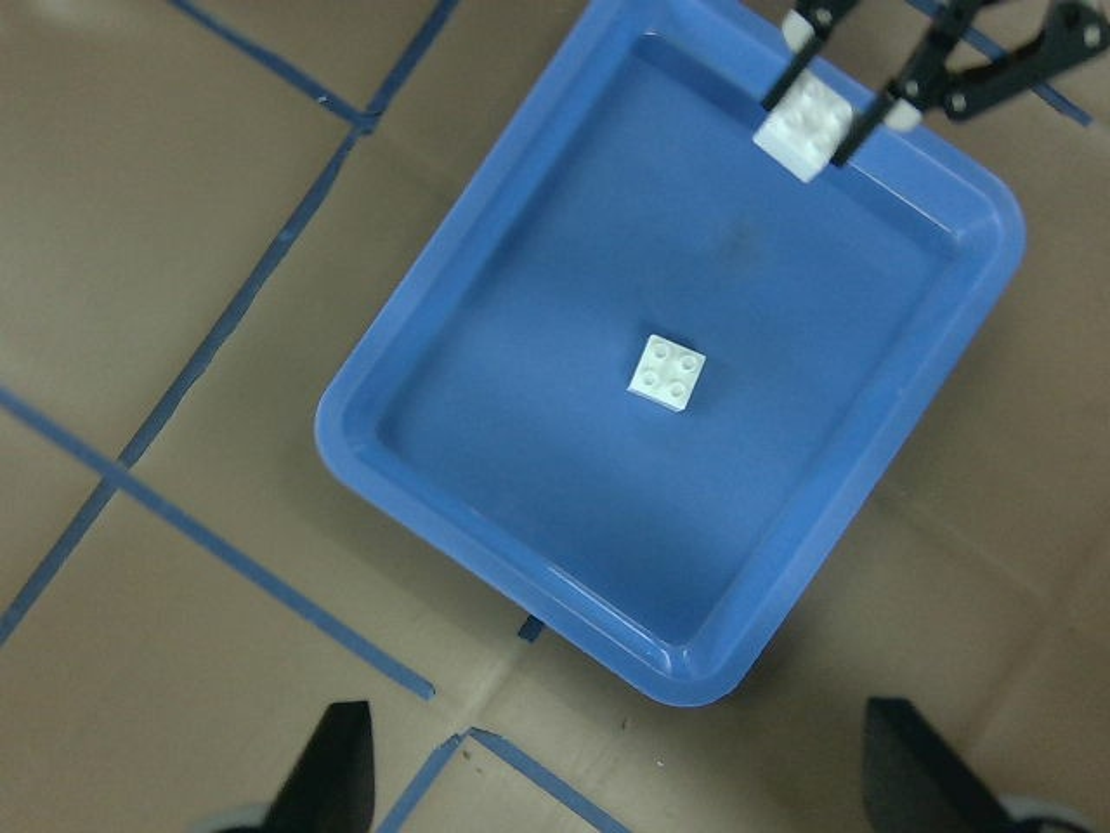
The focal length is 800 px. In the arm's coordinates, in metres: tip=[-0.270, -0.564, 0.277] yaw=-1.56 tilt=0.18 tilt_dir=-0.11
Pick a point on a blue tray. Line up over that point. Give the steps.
Blue tray: at (626, 216)
Where the gripper would land: (576, 558)
Gap right in the picture ≈ 0.033 m
Gap up in the picture ≈ 0.193 m
Picture right, in the arm's axes = (cos(yaw), sin(yaw)) = (cos(-1.56), sin(-1.56)) = (0.011, -1.000)
Picture up, in the arm's axes = (-sin(yaw), cos(yaw)) = (1.000, 0.011)
Move = gap right × picture right + gap up × picture up = 0.033 × (0.011, -1.000) + 0.193 × (1.000, 0.011) = (0.193, -0.031) m
Goal = tip + move = (-0.270, -0.564) + (0.193, -0.031) = (-0.077, -0.595) m
Length of the move = √(0.193² + (-0.031)²) = 0.195 m
Lined up before the move (within 0.02 m)? 0.195 ≥ 0.02, so no
